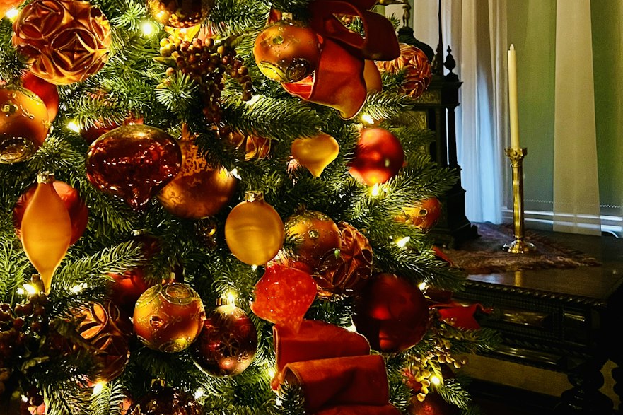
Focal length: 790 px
wondering how long the amber glass ornament located at (x=46, y=230) is Around 11.3 centimetres
Wider than 12 centimetres? I mean the amber glass ornament located at (x=46, y=230). Yes or no? No
closer one? the amber glass ornament located at (x=46, y=230) / the red velvet ribbon located at (x=344, y=39) The amber glass ornament
Grasp planning: width of the red glass ornament located at (x=133, y=162)? Around 9.2 centimetres
